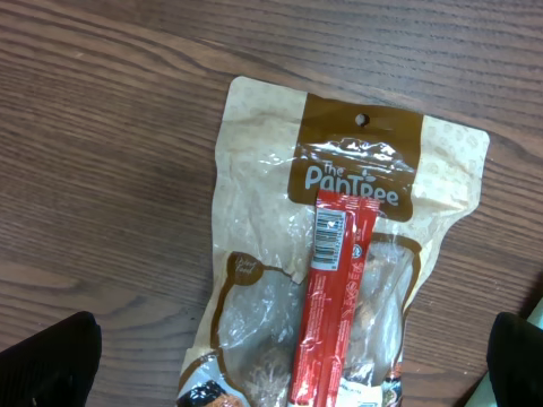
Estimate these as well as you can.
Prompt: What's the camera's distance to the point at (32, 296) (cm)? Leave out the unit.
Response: 24.9

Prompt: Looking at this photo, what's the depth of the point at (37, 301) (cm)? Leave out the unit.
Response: 25.0

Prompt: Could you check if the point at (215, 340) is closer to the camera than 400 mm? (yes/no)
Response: yes

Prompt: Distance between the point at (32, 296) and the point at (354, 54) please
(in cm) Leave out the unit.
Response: 25.6

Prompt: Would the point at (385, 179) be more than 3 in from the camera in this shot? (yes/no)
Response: yes

